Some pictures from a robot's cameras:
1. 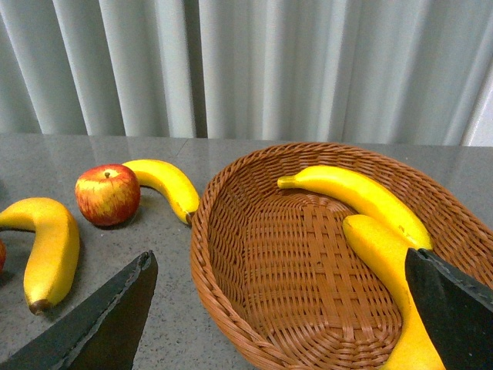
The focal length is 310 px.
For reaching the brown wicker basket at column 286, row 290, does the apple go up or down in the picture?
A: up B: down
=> B
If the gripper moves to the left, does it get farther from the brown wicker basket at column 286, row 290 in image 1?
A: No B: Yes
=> B
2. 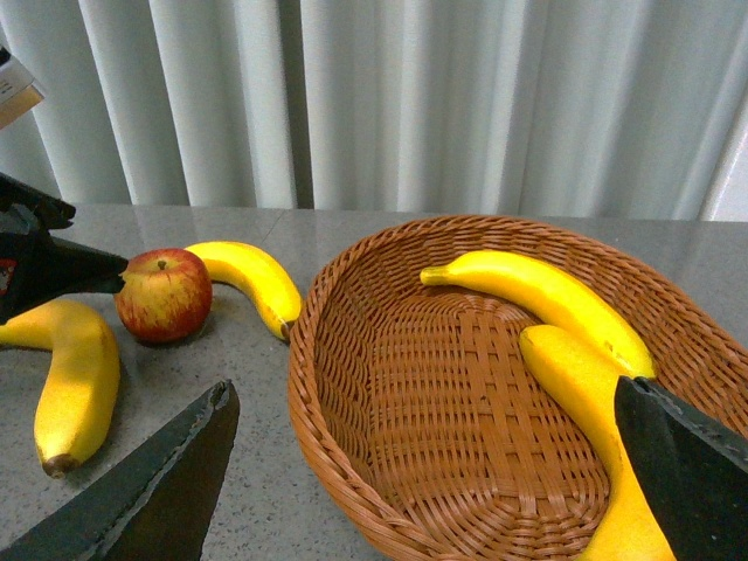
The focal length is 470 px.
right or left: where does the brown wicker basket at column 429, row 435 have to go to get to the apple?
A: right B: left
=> B
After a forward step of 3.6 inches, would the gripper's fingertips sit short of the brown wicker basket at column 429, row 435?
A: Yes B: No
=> A
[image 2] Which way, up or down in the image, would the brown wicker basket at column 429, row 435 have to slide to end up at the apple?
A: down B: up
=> B
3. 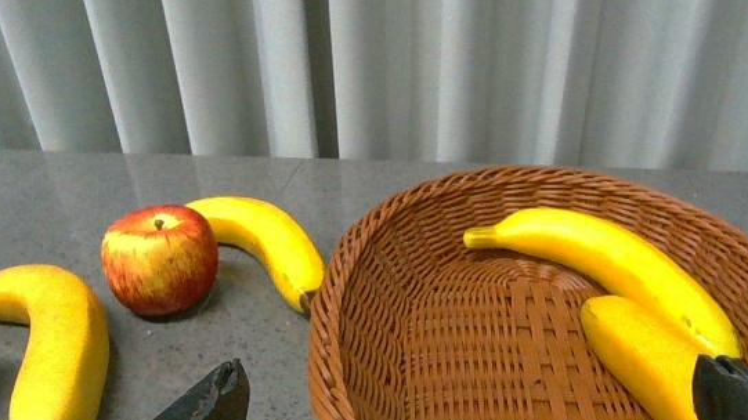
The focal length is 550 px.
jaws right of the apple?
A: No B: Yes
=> B
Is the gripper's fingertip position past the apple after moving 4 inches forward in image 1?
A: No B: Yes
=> A
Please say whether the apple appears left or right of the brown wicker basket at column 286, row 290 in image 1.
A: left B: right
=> A
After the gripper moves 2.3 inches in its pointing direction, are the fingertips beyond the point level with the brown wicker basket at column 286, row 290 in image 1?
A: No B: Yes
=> A
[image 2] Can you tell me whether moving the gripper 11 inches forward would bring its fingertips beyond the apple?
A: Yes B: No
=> A
